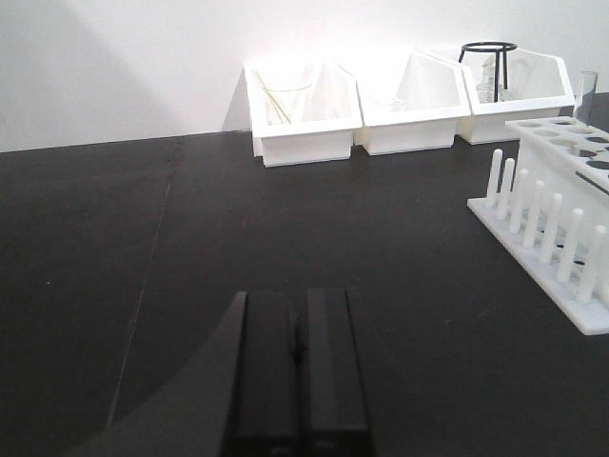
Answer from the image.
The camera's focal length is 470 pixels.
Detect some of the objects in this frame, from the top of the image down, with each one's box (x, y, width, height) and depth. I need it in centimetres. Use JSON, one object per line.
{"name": "white plastic bin", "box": [424, 48, 150, 96], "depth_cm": 74.6}
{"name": "white plastic bin", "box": [341, 51, 129, 104], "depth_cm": 84.5}
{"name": "white plastic bin", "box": [245, 59, 117, 108], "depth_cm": 82.7}
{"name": "white test tube rack", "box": [467, 117, 142, 218], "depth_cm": 42.5}

